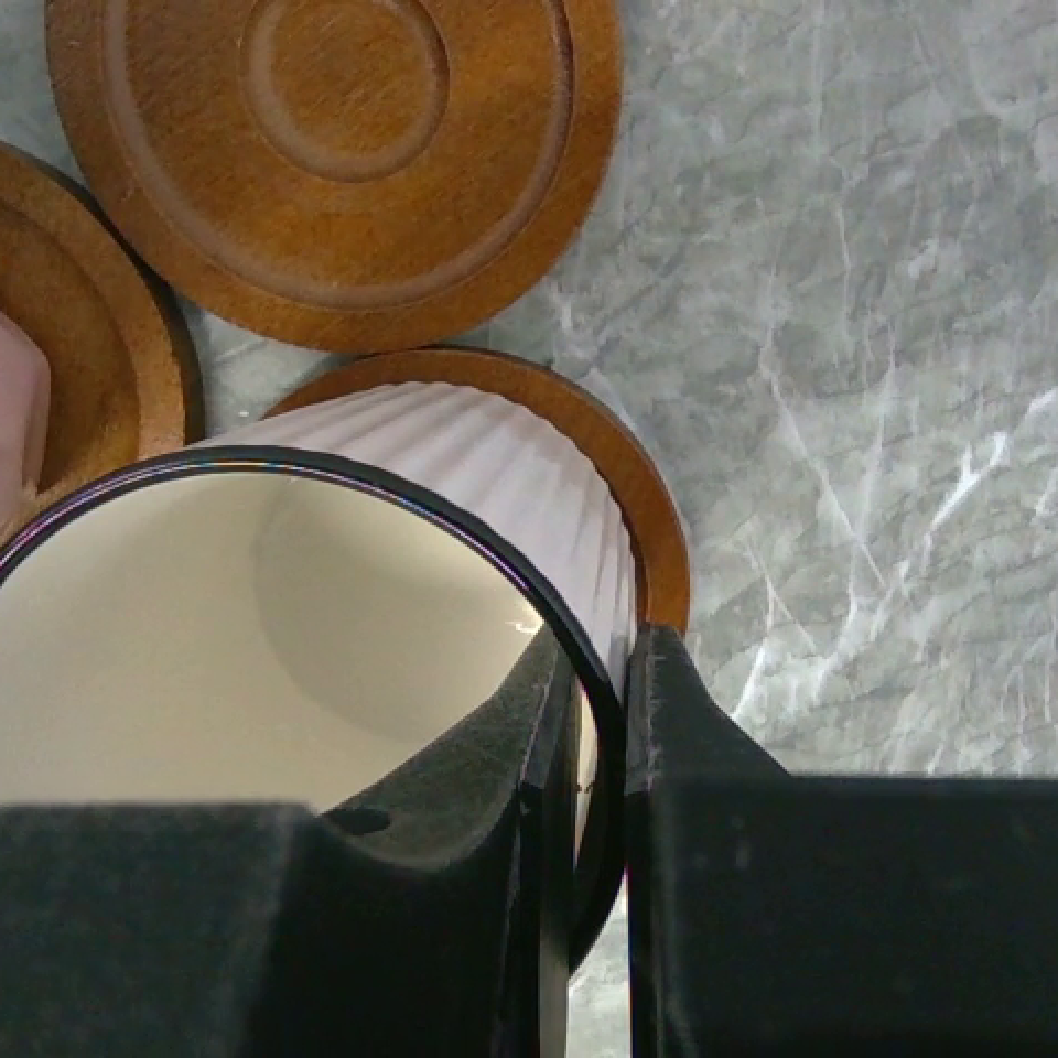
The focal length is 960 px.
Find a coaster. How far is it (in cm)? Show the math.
Location: (342, 153)
Opposite edges: (87, 176), (600, 176)
Size in the image = 600 − 87 = 513 px
Physical size ≈ 10.1 cm
Depth = focal length × physical size / size in the image = 960 × 10.1 / 513 = 18.9 cm
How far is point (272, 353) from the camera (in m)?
0.208
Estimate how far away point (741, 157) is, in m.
0.205
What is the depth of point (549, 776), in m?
0.089
